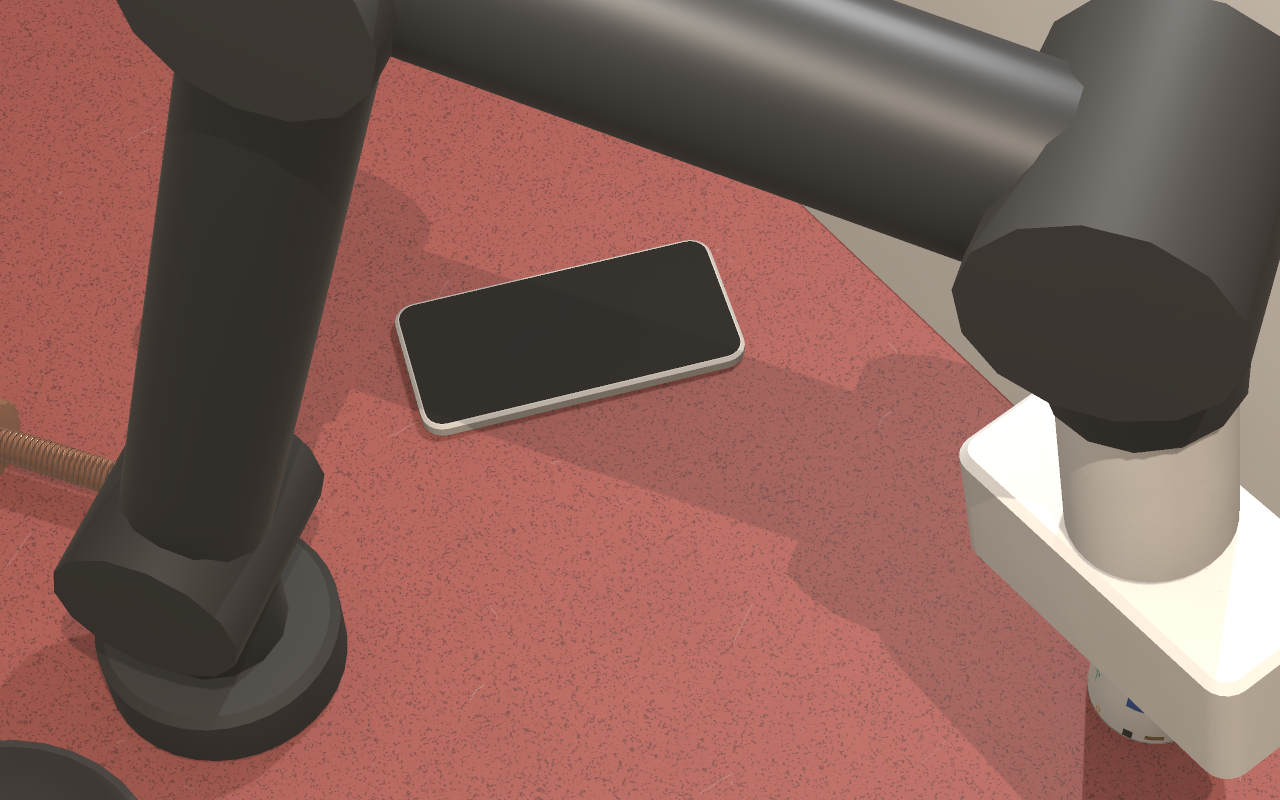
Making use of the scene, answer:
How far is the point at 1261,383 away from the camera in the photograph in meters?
1.32

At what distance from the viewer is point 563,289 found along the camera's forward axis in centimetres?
124.2

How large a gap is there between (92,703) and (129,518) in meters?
0.15

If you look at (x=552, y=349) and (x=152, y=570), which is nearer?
(x=152, y=570)

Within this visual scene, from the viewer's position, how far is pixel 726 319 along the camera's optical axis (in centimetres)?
122.9

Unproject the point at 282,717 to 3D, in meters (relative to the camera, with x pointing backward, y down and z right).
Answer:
(-1.096, 0.132, -0.148)

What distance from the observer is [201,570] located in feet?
3.32

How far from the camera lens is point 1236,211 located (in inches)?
26.42

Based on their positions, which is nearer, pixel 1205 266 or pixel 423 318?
pixel 1205 266

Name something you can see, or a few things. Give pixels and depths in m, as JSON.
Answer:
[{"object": "bolt", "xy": [48, 454], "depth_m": 1.172}]

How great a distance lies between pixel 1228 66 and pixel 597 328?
0.57 m

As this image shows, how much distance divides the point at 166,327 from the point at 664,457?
1.178 ft

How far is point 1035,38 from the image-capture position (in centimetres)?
132.1

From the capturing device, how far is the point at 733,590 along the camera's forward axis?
1.15 meters

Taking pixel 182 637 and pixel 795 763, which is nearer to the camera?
pixel 182 637

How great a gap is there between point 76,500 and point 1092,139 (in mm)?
642

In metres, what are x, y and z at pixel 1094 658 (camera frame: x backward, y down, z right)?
(-0.848, 0.083, 0.146)

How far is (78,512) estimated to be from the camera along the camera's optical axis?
1.19 metres
